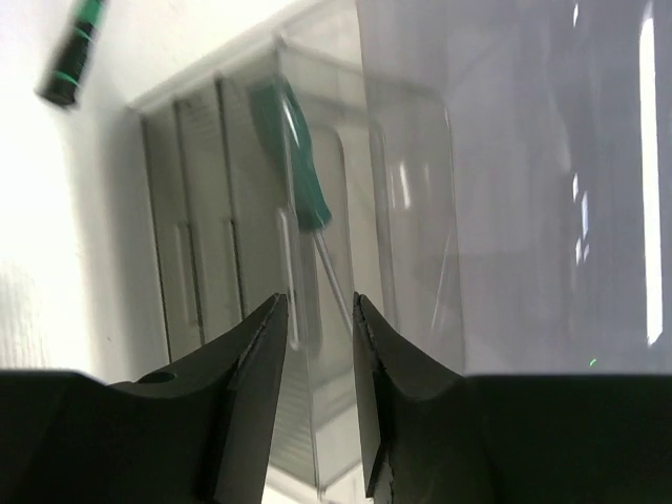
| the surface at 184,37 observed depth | 33.7 cm |
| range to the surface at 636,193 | 36.0 cm |
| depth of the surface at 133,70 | 30.5 cm |
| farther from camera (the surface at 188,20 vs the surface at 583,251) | the surface at 583,251 |
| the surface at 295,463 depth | 23.2 cm |
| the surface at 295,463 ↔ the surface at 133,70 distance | 29.6 cm |
